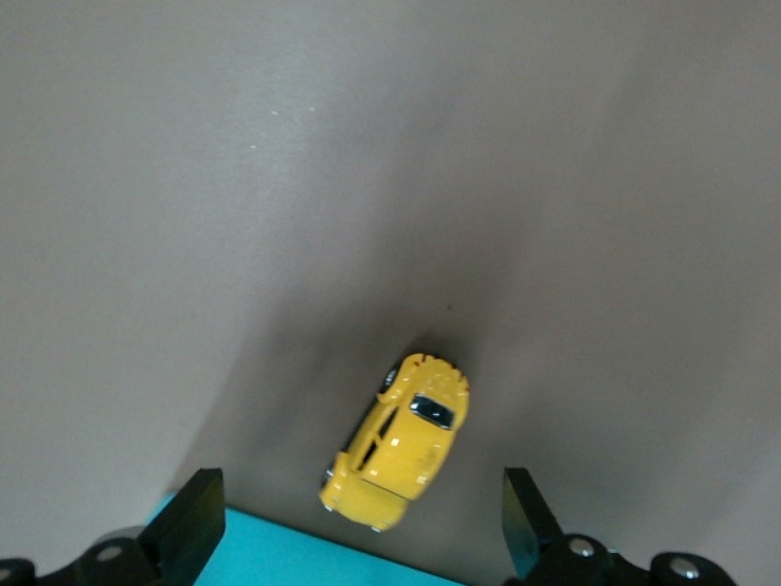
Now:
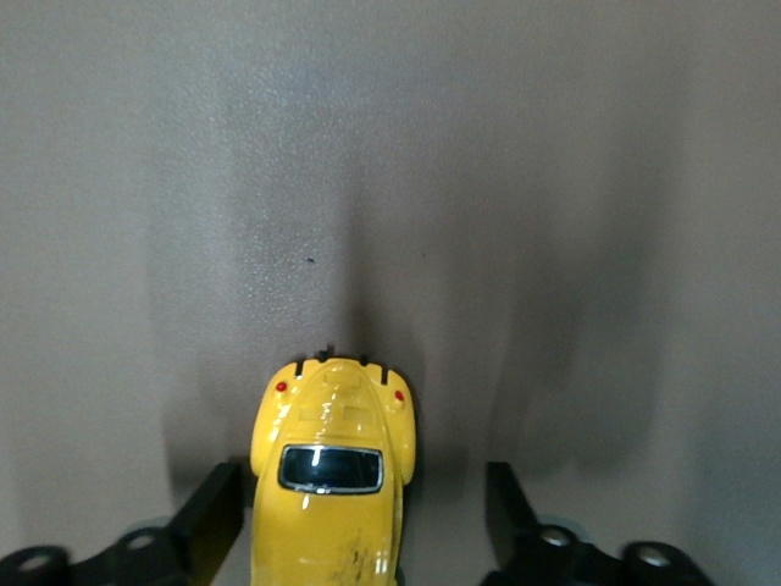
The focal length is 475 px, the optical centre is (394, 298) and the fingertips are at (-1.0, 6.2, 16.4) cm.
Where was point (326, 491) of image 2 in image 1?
[428, 420]
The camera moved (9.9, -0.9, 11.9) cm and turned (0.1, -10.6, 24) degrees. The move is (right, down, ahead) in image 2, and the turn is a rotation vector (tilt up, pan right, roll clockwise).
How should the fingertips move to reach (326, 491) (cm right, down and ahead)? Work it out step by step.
Same point in image 1: (428, 420)
Lens distortion: small
Without the rotation = (428, 420) rotated by (-0.1, 10.6, -24) degrees = (566, 382)
Shift in x = 566 - 326 = 240 px
Pixels from centre = 566 - 394 = 172 px
Depth = (focal length * move right - pixels from centre * move ahead) / shift = (475 * 9.9 - 172 * 11.9) / 240 = (4702.5 - 2046.8) / 240 = 2655.7 / 240 = 11.1 cm
Right of the camera = (x - centre x) * depth / focal length = (326 - 394) * 11.1 / 475 = -1.6 cm
Down from the camera = (y - centre y) * depth / focal length = (491 - 298) * 11.1 / 475 = 4.5 cm
From the fingertips = (right, down, depth) - fingertips = (-1.6, 4.5, 11.1) - (-1.0, 6.2, 16.4) = (-0.6, -1.7, -5.3) cm
If I closed now, would that point be between the fingertips? no
